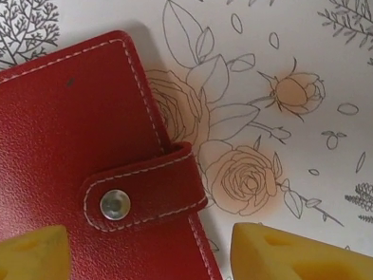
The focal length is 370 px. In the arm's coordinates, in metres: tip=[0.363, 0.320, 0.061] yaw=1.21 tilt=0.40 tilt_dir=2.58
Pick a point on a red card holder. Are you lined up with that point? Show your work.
Red card holder: at (30, 139)
Going straight down, the gripper lands at: (142, 208)
Offset right in the picture ≈ -0.035 m
Offset up in the picture ≈ 0.023 m
Picture right, in the arm's axes = (cos(yaw), sin(yaw)) = (cos(1.21), sin(1.21)) = (0.353, 0.936)
Picture up, in the arm's axes = (-sin(yaw), cos(yaw)) = (-0.936, 0.353)
Move = offset right · picture right + offset up · picture up = -0.035 · (0.353, 0.936) + 0.023 · (-0.936, 0.353) = (-0.034, -0.025) m
New position = tip + move = (0.363, 0.320) + (-0.034, -0.025) = (0.329, 0.295) m
Length of the move = √((-0.034)² + (-0.025)²) = 0.042 m
Lined up (within 0.02 m)? 0.042 ≥ 0.02, so no
